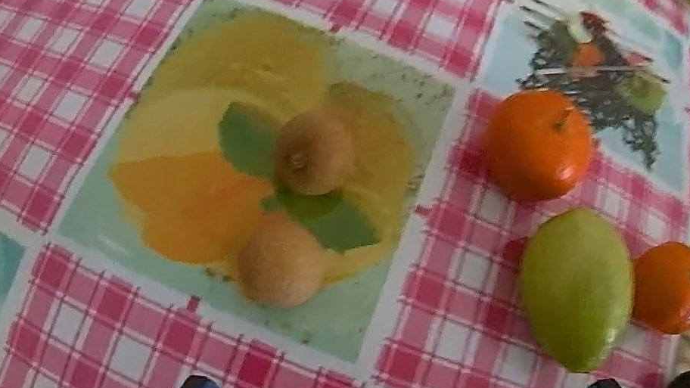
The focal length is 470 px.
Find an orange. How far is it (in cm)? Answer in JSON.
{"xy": [540, 147], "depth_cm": 14.4}
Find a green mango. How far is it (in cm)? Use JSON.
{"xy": [578, 276], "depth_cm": 13.3}
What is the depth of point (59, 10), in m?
0.144
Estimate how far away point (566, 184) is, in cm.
15.0
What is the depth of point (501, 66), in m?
0.186
